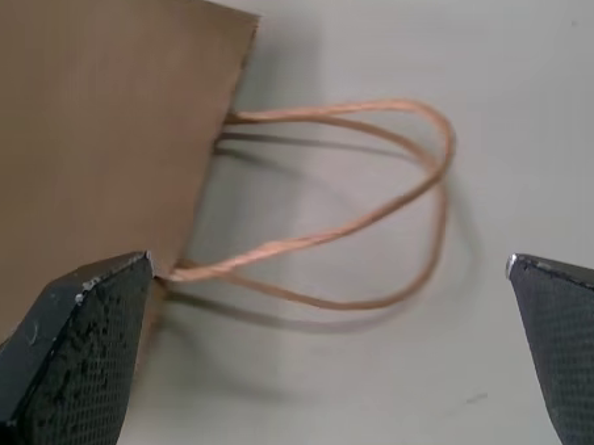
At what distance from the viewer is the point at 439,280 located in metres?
0.176

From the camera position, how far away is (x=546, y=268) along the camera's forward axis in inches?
3.55

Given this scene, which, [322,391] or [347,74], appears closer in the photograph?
[322,391]

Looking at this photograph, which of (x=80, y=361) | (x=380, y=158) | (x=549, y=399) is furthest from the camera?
(x=380, y=158)

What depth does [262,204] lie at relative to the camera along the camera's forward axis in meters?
0.211

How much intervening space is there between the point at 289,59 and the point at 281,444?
174 mm

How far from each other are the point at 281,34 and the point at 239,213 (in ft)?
0.345

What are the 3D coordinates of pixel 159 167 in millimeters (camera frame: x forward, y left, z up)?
(203, 54, 22)

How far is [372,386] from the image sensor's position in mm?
164

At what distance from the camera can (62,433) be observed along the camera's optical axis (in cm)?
6.2

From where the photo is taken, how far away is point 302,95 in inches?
9.35

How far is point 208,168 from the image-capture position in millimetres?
229

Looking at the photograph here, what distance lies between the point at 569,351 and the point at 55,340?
2.99 inches

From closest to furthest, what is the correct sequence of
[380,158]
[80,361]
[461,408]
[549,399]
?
[80,361]
[549,399]
[461,408]
[380,158]

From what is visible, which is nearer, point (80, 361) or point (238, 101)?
point (80, 361)

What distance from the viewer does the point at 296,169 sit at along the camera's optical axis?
0.216 meters

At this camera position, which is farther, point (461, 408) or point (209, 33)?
point (209, 33)

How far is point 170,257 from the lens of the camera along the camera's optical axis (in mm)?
183

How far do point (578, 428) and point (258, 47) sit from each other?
0.741 ft

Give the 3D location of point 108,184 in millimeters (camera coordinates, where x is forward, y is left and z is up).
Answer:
(196, 72, 15)

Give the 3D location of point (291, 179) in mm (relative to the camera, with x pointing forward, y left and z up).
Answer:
(214, 3, 18)

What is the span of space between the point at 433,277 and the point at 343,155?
6.5cm

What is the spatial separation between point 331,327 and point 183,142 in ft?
0.315
